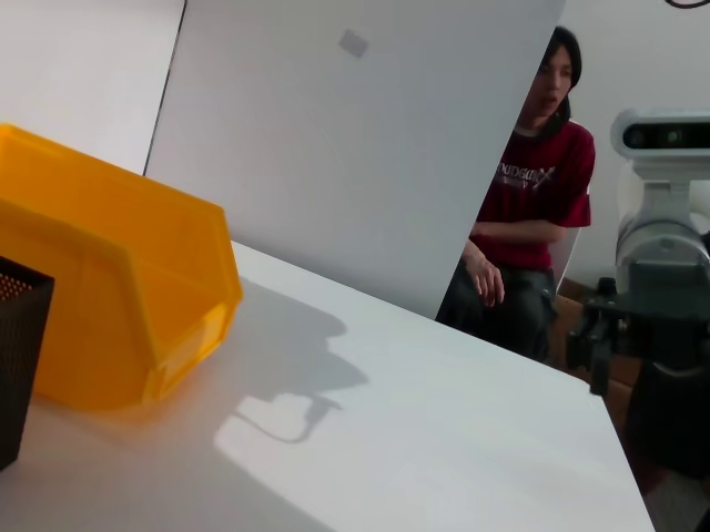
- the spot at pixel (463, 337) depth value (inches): 31
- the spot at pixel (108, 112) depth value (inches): 28
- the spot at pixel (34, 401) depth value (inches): 17
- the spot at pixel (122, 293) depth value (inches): 15
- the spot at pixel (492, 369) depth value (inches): 29
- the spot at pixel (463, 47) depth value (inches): 30
